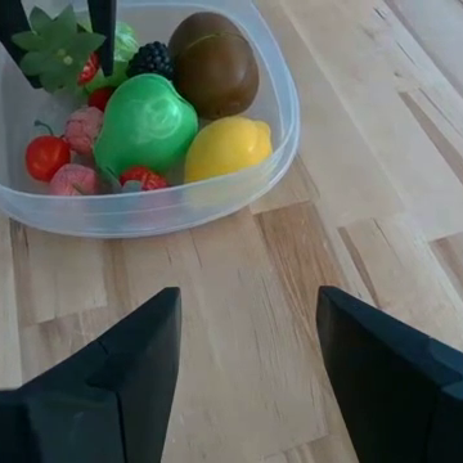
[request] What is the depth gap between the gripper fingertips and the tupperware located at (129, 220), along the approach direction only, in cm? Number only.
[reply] 10
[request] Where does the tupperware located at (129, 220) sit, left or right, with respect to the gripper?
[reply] left
